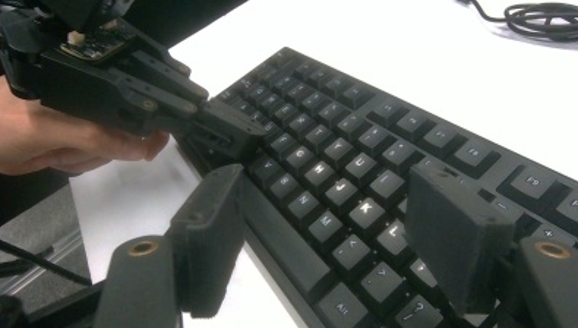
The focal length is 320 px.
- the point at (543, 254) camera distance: 61 mm
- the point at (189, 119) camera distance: 186 mm
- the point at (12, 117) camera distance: 181 mm
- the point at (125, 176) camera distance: 271 mm
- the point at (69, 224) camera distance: 1237 mm
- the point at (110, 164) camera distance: 288 mm
